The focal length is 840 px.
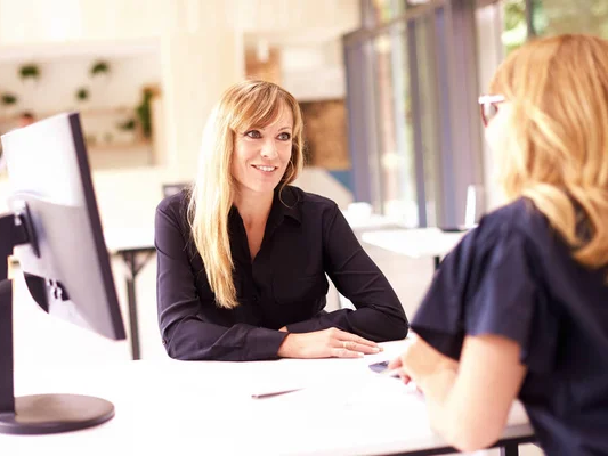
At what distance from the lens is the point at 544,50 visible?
117 centimetres

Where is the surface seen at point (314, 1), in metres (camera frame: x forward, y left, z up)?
(9.59, -0.12, 2.59)

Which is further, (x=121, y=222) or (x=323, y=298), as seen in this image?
(x=121, y=222)

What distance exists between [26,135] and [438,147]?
6642 millimetres

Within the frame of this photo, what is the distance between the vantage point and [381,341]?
2.06 metres

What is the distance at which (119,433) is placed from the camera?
4.54 ft

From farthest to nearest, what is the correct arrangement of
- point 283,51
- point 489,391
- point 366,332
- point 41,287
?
point 283,51
point 366,332
point 41,287
point 489,391

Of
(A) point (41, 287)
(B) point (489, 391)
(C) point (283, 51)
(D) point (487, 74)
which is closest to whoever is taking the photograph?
(B) point (489, 391)

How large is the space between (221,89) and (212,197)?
305 inches

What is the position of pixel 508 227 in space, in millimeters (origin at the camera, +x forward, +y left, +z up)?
(1111, -271, 1)

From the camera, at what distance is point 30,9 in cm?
931

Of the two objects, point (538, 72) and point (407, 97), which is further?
point (407, 97)

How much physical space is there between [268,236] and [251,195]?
0.14m

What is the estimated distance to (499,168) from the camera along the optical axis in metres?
1.21

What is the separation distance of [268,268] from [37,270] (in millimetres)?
784

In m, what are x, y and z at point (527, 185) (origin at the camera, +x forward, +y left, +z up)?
(1.15, -0.31, 0.06)

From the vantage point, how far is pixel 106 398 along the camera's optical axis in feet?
5.26

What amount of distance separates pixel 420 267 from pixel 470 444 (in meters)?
4.42

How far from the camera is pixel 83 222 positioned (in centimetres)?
125

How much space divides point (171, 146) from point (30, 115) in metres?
3.18

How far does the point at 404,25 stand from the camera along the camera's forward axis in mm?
8588

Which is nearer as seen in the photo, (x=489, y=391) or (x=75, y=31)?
(x=489, y=391)

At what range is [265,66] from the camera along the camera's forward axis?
1130 centimetres
